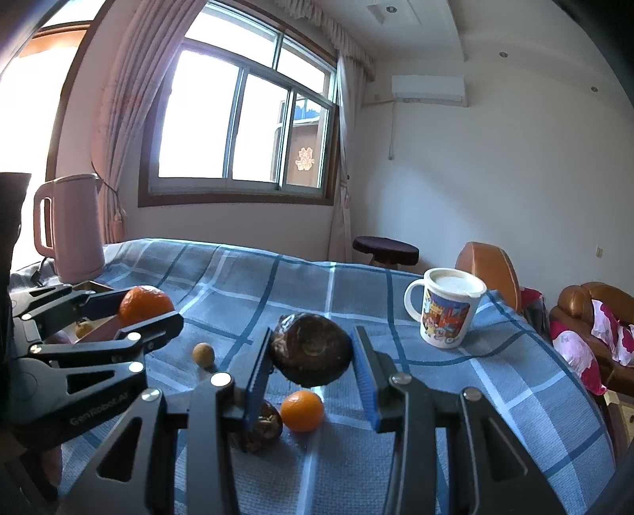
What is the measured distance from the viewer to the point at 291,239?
6.861ft

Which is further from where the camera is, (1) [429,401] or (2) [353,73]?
(2) [353,73]

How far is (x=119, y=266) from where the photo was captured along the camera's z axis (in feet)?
1.379

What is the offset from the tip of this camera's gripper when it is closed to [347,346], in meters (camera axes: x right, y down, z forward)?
(0.017, -0.002, -0.021)

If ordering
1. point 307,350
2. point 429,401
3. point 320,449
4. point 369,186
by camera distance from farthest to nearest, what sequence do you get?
point 369,186
point 320,449
point 307,350
point 429,401

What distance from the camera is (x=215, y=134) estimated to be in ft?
4.327

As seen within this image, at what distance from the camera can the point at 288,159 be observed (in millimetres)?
1851

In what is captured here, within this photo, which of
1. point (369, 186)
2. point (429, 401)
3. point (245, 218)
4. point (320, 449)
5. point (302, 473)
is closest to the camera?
point (429, 401)

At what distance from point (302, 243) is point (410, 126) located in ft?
5.560

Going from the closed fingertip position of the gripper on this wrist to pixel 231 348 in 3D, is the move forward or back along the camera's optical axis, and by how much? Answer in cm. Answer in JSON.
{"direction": "forward", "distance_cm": 13.8}

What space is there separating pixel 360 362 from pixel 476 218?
2.436 meters

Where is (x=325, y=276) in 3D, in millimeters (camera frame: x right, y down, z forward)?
(28, 10, 423)

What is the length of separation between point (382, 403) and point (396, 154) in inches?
104.77

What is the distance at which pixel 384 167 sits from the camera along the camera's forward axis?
7.693 feet

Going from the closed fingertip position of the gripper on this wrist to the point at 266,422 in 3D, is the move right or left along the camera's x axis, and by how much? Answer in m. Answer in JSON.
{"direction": "left", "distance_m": 0.031}

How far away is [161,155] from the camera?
3.533 ft

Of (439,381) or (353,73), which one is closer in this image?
(439,381)

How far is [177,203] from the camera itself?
1.184 m

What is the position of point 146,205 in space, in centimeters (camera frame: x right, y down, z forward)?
(-85.7, -34.8, 103.5)

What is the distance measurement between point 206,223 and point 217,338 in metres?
1.281

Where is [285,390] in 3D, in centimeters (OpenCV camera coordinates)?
(-2.4, 11.7, 21.6)

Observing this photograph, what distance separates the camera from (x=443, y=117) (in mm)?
1798

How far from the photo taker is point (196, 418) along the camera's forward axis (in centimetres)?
5.4

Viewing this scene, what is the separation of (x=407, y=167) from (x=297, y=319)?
2560 millimetres

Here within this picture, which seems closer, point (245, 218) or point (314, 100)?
point (245, 218)

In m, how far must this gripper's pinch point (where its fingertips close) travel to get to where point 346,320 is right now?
0.243

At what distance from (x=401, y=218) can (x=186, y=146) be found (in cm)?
208.0
